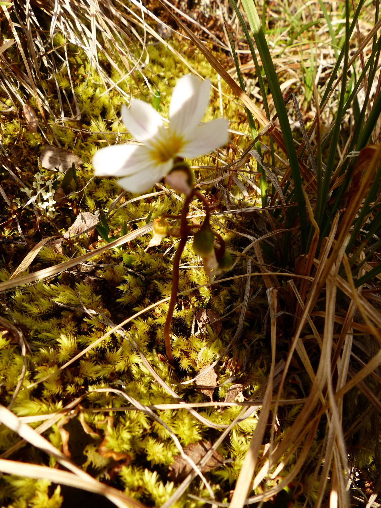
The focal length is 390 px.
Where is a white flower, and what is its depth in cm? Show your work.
Location: (161, 137)
Edges: (97, 175), (208, 101)
Size in pixels = √((208 − 97)² + (175 − 101)²) = 133 px
Physical size ≈ 1.9 cm
Distance = focal length × physical size ÷ size in pixels = 390 × 1.9 ÷ 133 = 5.6 cm
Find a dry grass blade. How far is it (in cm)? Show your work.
Location: (30, 257)
Edges: (9, 280), (49, 236)
Size in pixels = √((49 − 9)² + (280 − 236)²) = 59 px
Physical size ≈ 1.3 cm
Distance = focal length × physical size ÷ size in pixels = 390 × 1.3 ÷ 59 = 8.6 cm
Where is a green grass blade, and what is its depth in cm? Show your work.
Location: (251, 125)
Edges: (226, 26), (265, 206)
Size in pixels = √((265 − 226)² + (206 − 26)²) = 184 px
Physical size ≈ 4.4 cm
Distance = focal length × physical size ÷ size in pixels = 390 × 4.4 ÷ 184 = 9.3 cm
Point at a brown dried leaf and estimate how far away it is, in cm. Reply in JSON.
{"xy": [196, 458], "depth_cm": 7.1}
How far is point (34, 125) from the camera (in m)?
0.10
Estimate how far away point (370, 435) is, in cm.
8.3
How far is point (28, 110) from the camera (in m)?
0.10
